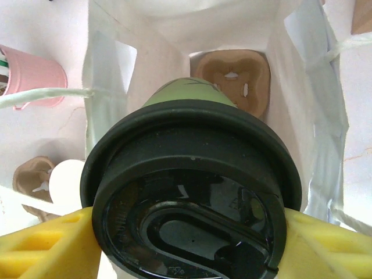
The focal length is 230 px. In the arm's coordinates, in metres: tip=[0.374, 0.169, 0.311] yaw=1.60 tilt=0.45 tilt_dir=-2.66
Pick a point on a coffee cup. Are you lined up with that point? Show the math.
Coffee cup: pixel (192, 192)
Where the gripper would land: (188, 221)
Gap right in the picture ≈ 0.006 m
Gap up in the picture ≈ 0.019 m
Picture right, in the arm's axes = (cos(yaw), sin(yaw)) = (cos(1.60), sin(1.60)) = (-0.029, 1.000)
Picture up, in the arm's axes = (-sin(yaw), cos(yaw)) = (-1.000, -0.029)
Move = gap right × picture right + gap up × picture up = 0.006 × (-0.029, 1.000) + 0.019 × (-1.000, -0.029) = (-0.019, 0.005) m
New position = tip + move = (0.374, 0.169) + (-0.019, 0.005) = (0.355, 0.174) m
Distance to move = √((-0.019)² + 0.005²) = 0.01965 m
Lined up (within 0.02 m)? 0.01965 < 0.02, so yes
